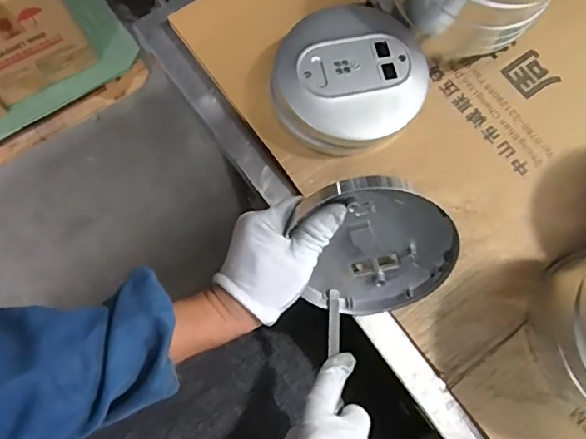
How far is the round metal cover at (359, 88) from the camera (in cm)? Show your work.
Opposite edges: (270, 79), (430, 79)
Real size ≈ 14.7 cm
Apparent size = 430 − 270 = 160 px
Focal length ≈ 510 px
Depth = focal length × real size / apparent size = 510 × 14.7 / 160 = 46.9 cm
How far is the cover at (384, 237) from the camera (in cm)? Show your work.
Opposite edges: (287, 229), (456, 229)
Real size ≈ 13.2 cm
Apparent size = 456 − 287 = 169 px
Depth = focal length × real size / apparent size = 510 × 13.2 / 169 = 39.8 cm
